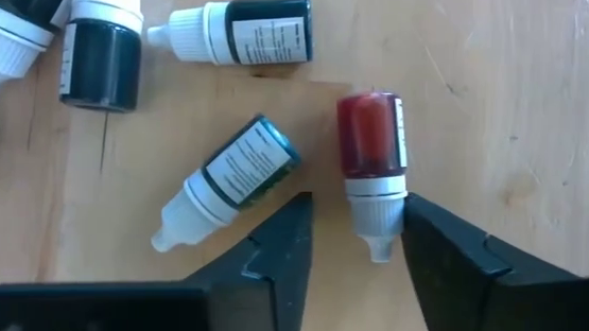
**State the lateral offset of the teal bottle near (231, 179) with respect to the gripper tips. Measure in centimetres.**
Close to 3.6 cm left.

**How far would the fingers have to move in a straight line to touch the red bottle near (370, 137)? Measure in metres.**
0.028 m, roughly.

